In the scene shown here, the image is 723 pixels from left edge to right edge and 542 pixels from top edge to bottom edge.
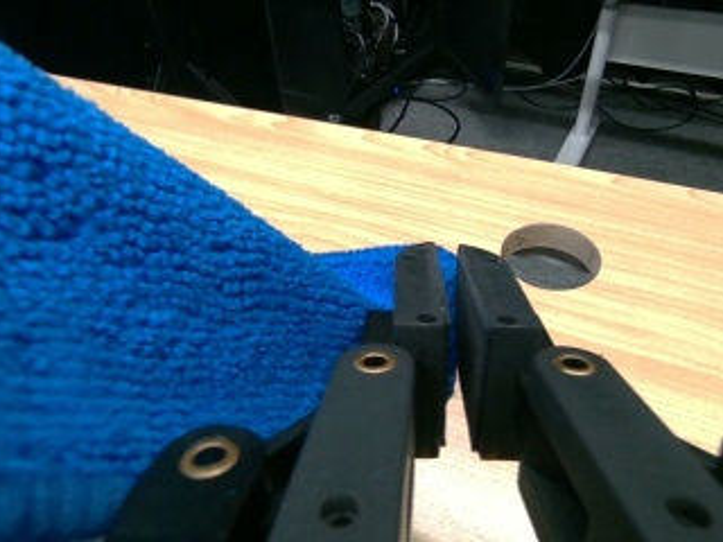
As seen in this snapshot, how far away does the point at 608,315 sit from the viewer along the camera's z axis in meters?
0.21

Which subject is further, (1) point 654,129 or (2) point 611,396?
(1) point 654,129

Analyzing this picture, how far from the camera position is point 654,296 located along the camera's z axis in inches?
8.59

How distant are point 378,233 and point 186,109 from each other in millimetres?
230

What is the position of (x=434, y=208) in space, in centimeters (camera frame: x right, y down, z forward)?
(4.3, -3.6, 28.2)

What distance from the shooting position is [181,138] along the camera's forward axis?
0.37 meters

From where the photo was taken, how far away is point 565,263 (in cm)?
24.9

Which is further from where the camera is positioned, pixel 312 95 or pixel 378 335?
pixel 312 95

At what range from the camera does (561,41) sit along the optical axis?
5.348 feet

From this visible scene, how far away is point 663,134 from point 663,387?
1.56 m

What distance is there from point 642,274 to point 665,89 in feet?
5.80

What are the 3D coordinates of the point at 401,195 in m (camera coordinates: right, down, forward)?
(0.024, -0.046, 0.295)

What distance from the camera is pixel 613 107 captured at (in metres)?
1.57

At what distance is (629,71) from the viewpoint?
162.2 cm

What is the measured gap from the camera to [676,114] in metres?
1.50

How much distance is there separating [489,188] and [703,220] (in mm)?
118

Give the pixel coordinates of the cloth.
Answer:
(98,315)

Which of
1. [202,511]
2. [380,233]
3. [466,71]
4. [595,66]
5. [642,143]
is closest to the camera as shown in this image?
[202,511]
